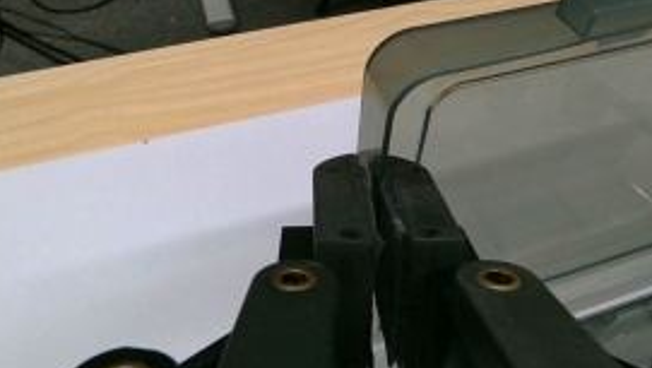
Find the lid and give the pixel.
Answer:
(607, 140)

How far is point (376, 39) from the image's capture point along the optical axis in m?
0.373

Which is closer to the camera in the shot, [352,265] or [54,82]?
[352,265]

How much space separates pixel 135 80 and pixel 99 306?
16.7 centimetres

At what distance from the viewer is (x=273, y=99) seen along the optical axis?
33.5cm

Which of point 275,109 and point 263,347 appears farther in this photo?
point 275,109

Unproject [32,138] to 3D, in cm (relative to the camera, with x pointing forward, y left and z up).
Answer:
(31.0, 17.3, 2.7)

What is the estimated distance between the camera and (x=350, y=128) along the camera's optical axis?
29.4 centimetres

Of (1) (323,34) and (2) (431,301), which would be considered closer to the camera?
(2) (431,301)

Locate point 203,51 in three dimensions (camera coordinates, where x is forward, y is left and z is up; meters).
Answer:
(0.359, 0.083, 0.090)

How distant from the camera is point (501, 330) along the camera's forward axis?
62 millimetres

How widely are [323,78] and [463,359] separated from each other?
0.955ft

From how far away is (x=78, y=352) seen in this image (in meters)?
0.216

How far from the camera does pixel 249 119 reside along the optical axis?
0.324m

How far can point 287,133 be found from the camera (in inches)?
11.46

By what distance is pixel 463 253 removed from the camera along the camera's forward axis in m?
0.079

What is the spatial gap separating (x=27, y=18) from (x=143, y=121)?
124.6 centimetres

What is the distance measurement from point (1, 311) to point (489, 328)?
0.231 metres
